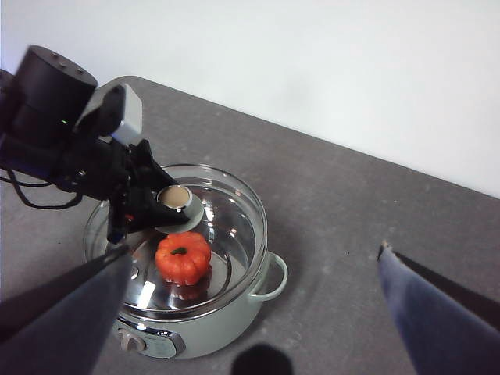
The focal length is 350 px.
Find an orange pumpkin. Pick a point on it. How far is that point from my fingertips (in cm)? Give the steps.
Where the fingertips would meet: pixel (255, 254), depth ≈ 13.4 cm
Orange pumpkin: pixel (183, 255), depth ≈ 49.5 cm
Ahead = object depth - fingertip depth = 49.5 - 13.4 = 36.1 cm
Right of the fingertips ≈ -10.2 cm
Down from the fingertips ≈ 7.2 cm
Total distance = √(ahead² + right² + down²) = √(36.1² + (-10.2)² + 7.2²) = 38.2 cm
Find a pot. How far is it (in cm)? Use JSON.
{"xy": [167, 320], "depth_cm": 40.3}
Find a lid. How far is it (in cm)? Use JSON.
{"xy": [231, 226], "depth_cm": 55.8}
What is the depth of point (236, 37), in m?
0.81
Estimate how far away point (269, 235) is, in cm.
66.0
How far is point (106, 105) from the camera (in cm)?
34.7
